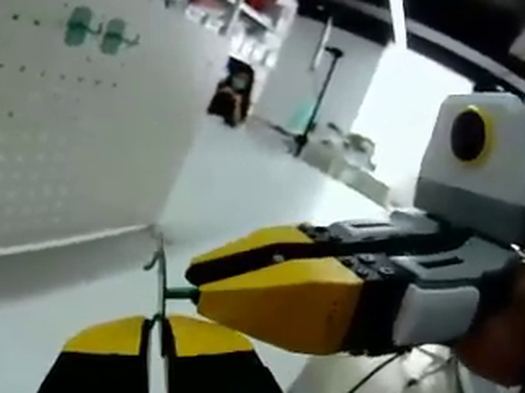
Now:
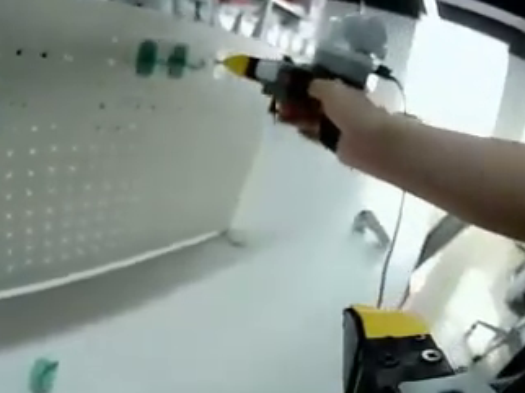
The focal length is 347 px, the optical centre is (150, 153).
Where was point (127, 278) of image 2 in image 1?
[38, 262]
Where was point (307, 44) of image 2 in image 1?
[268, 55]
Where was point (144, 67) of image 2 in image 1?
[74, 35]
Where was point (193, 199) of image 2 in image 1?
[117, 187]
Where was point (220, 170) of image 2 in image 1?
[150, 160]
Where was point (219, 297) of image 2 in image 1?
[134, 294]
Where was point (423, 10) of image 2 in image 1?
[391, 38]
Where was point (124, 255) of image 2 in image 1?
[37, 237]
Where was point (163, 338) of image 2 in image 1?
[67, 331]
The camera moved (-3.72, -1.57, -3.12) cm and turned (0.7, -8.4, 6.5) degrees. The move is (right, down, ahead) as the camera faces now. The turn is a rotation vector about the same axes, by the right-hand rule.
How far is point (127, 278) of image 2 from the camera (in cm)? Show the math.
Same point in image 1: (38, 262)
Lens distortion: too large to triangulate
Depth by eye ≈ 49.8 cm
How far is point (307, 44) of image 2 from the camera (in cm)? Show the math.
Same point in image 1: (268, 55)
Lens distortion: too large to triangulate
Depth by eye ≈ 462.5 cm
